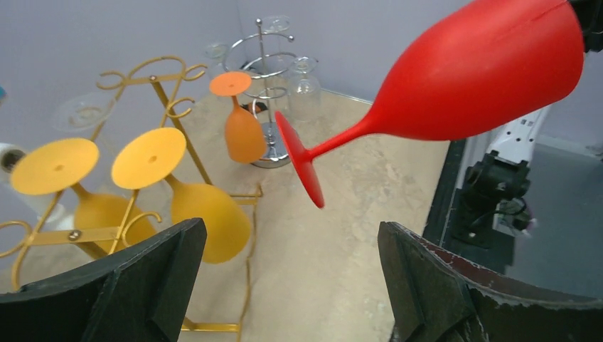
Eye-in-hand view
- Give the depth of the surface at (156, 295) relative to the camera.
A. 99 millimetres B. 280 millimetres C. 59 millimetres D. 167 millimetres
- A.
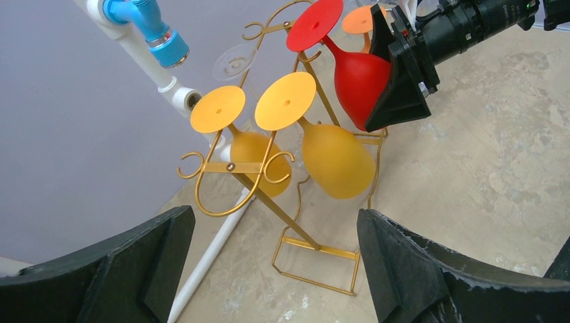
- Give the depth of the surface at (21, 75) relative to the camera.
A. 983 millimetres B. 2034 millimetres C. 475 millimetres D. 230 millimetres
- C.
